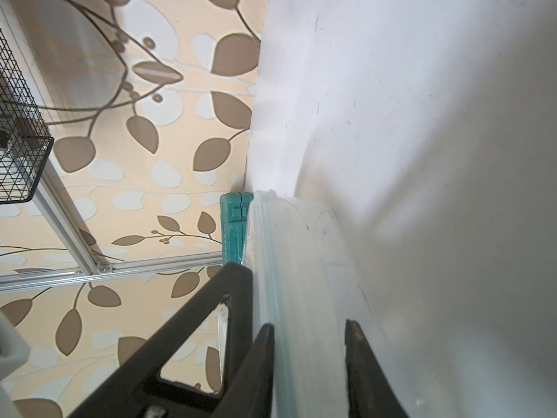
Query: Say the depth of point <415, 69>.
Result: 111 millimeters
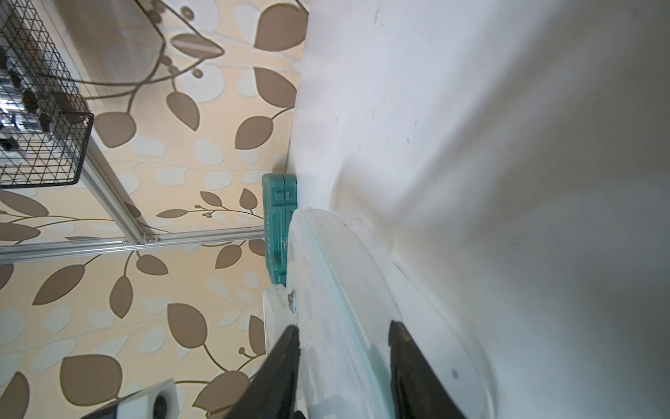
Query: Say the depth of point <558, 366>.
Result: 92 millimeters
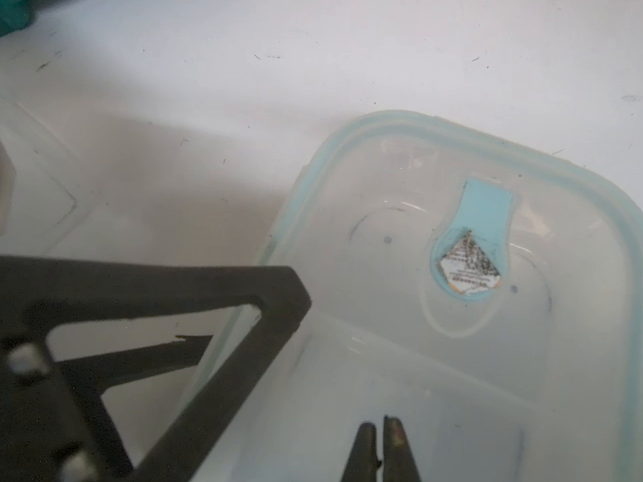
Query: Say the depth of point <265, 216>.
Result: 216 millimeters
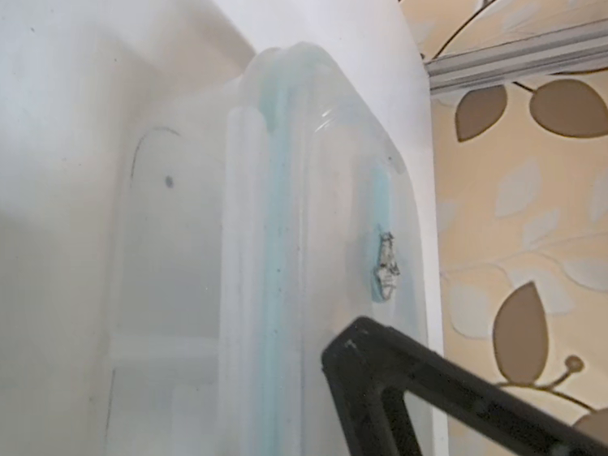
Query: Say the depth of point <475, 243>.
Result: 715 millimeters
